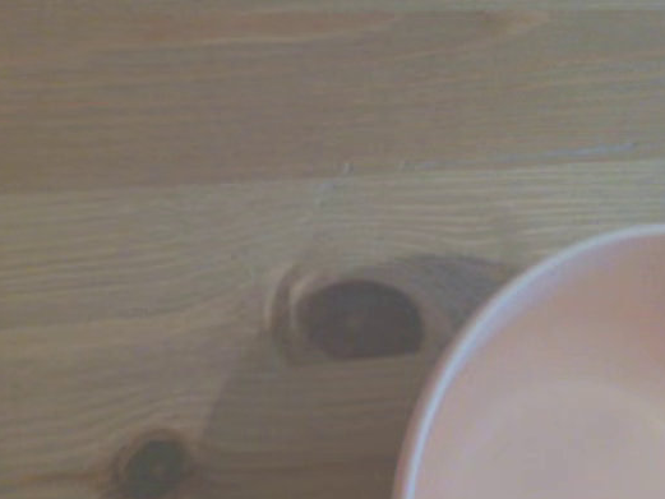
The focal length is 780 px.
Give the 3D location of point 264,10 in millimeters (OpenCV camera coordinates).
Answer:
(-20, -72, 235)

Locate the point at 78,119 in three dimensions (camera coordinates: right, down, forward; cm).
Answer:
(-7.0, -3.6, 21.4)

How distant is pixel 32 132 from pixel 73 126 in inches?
0.42

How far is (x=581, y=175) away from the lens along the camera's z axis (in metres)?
0.245

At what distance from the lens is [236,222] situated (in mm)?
217

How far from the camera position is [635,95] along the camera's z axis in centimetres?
25.6

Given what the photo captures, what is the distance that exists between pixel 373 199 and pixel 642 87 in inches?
3.94

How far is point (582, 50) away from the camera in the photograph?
25.6 cm

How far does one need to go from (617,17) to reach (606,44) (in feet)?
0.036

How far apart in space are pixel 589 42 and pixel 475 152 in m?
0.057

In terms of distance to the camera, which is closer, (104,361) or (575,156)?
(104,361)

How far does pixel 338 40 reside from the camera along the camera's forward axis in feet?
0.781

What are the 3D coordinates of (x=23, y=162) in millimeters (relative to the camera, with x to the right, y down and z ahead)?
(-82, -23, 208)

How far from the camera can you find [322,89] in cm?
23.3

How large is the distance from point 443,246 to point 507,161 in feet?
0.116

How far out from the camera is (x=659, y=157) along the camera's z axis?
0.253 meters

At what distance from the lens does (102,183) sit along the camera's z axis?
8.30 inches

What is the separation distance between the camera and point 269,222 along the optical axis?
21.9 cm

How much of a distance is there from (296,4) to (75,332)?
117 millimetres
